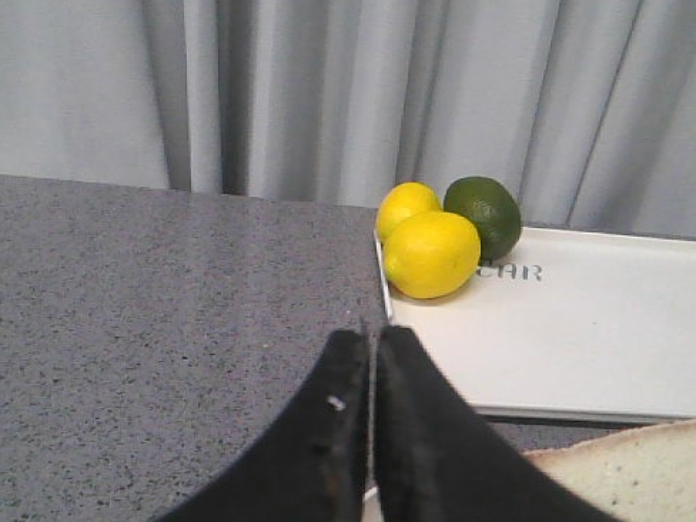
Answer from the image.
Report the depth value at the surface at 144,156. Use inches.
26.5 inches
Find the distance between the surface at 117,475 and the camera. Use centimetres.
36.0 centimetres
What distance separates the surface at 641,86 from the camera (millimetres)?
656 millimetres
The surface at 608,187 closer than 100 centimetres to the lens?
Yes
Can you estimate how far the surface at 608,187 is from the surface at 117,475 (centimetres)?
54.7 centimetres
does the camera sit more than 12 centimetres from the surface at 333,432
No
